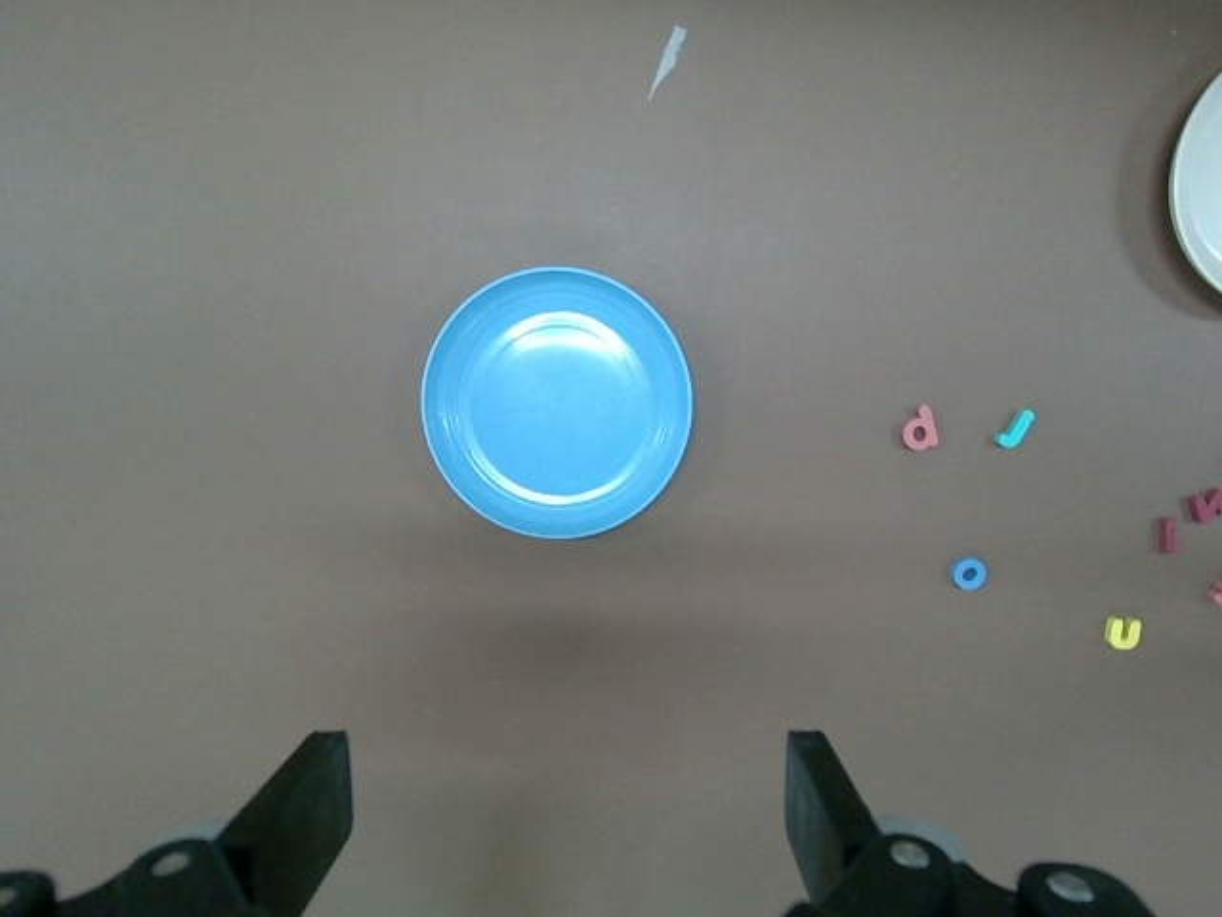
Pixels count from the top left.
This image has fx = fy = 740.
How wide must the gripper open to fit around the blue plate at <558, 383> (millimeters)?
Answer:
196
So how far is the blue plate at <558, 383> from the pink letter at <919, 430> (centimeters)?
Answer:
27.6
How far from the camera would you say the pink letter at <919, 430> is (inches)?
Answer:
22.1
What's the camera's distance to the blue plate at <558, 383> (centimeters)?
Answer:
55.3
